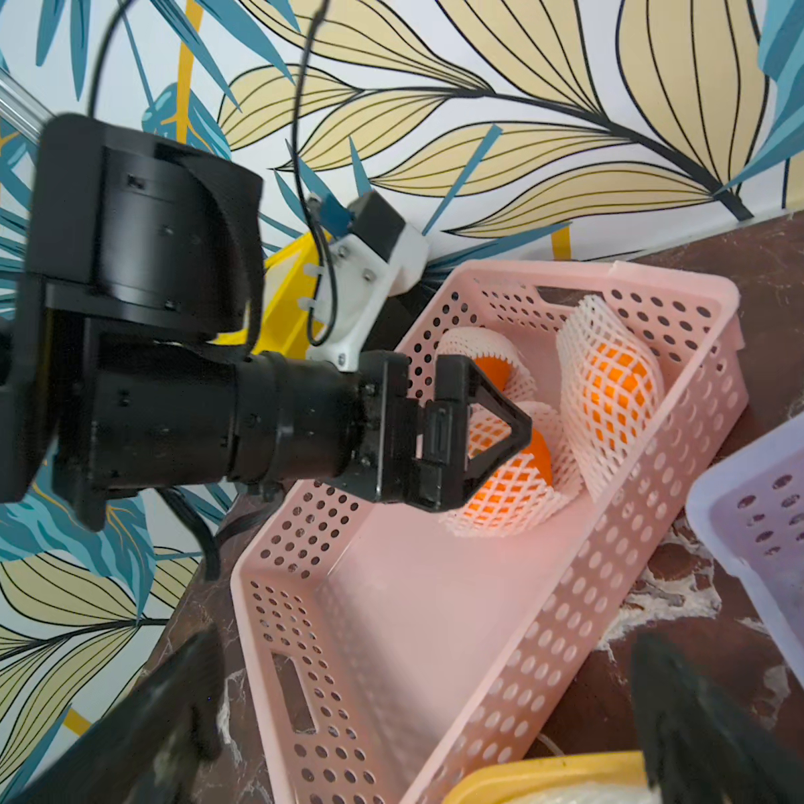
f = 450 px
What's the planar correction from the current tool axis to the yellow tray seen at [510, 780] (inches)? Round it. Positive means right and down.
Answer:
1, 5
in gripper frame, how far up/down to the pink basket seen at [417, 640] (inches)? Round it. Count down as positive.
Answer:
8
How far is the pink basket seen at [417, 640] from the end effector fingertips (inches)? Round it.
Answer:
10
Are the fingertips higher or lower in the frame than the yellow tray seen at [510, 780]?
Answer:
higher
